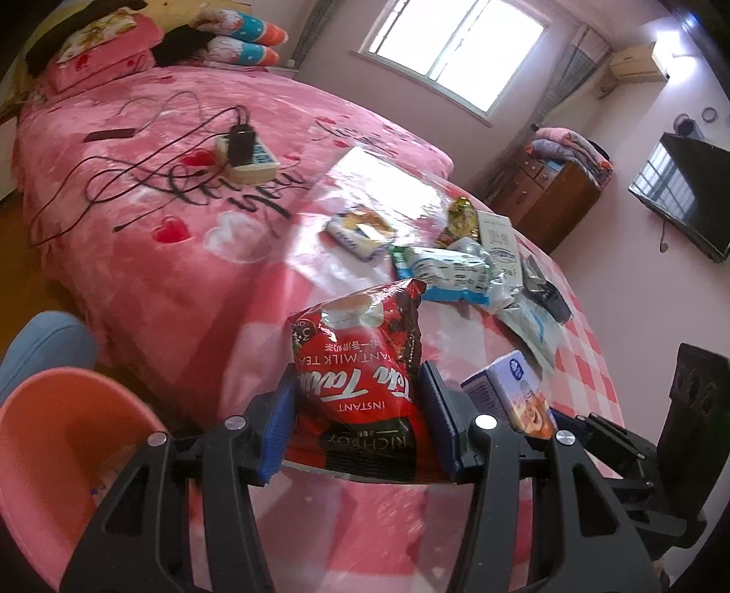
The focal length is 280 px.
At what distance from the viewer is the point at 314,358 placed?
0.11 meters

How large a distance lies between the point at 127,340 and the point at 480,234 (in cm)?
45.5

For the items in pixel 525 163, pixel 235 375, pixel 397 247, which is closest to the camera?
pixel 235 375

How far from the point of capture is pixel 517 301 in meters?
0.29

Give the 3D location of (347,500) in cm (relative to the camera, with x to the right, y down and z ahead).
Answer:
(-0.7, 10.2, 11.4)

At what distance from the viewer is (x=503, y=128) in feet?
6.45

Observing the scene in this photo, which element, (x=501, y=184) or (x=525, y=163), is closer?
(x=525, y=163)

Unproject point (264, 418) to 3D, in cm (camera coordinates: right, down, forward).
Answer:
(-2.9, 3.7, 7.5)

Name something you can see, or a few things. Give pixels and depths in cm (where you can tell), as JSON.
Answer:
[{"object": "power strip", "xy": [255, 174], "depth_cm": 43.3}, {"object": "phone", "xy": [109, 135]}, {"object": "bed", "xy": [136, 205], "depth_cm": 27.9}, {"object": "red instant milk tea bag", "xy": [360, 378], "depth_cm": 10.1}]

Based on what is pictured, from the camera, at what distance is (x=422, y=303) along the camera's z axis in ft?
0.81

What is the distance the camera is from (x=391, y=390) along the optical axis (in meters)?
0.10

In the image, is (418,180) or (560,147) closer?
(418,180)

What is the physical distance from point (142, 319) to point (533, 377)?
36.4 centimetres

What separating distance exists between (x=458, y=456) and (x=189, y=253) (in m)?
0.31

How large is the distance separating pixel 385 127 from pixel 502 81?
5.693 feet

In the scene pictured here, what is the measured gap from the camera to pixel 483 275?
247 millimetres

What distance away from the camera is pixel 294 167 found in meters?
0.53

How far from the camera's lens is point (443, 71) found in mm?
1921
